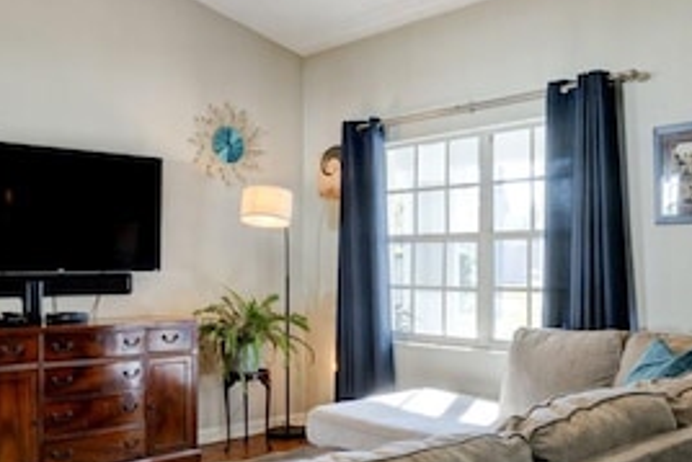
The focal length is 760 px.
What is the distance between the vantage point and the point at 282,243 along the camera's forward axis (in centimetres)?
533

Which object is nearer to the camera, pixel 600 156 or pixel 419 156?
pixel 600 156

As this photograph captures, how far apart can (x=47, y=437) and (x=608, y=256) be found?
2.84 meters

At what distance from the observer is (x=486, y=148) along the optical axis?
4.27 m

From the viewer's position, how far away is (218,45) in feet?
16.7

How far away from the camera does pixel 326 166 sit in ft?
17.1

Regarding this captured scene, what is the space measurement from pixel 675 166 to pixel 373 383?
2.21 meters

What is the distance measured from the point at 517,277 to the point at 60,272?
2.50 m

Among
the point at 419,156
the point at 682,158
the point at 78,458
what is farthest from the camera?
the point at 419,156

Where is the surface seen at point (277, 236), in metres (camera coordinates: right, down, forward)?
(-0.46, 0.04, 5.33)

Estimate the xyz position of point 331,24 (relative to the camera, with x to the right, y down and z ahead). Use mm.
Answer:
(-74, -1302, 4927)

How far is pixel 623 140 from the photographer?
354 centimetres

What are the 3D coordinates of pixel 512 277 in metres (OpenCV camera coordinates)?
(0.92, 0.26, 4.12)

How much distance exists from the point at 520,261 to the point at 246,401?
6.71 ft

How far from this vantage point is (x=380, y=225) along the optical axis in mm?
4689

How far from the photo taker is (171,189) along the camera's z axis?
485 cm

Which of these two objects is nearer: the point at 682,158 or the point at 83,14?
the point at 682,158

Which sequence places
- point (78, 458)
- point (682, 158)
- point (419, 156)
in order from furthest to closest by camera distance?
point (419, 156), point (78, 458), point (682, 158)

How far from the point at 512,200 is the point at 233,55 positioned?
2169mm

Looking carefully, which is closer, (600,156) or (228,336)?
(600,156)

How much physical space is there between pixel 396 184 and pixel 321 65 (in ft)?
3.64

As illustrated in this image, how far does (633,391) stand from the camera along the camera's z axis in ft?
5.76

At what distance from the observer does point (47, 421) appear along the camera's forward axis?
151 inches
